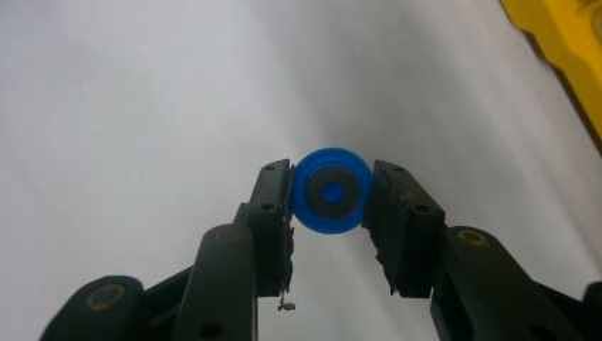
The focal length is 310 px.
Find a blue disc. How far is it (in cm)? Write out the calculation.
Pixel: (332, 174)
Edges: (323, 231), (337, 149)
Size in the image = √((337 - 323)² + (231 - 149)²) = 83 px
Actual size ≈ 2.4 cm
Distance = focal length × actual size / size in the image = 310 × 2.4 / 83 = 9.0 cm
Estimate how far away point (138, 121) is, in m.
0.17
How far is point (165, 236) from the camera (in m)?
0.17
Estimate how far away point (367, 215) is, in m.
0.09
